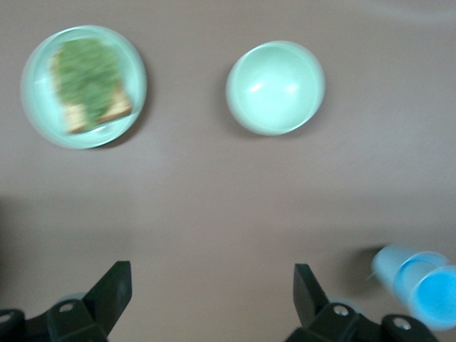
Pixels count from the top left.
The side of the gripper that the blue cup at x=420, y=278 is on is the right.
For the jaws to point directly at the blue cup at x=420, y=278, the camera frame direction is down.
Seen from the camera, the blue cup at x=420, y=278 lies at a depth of 349 mm.
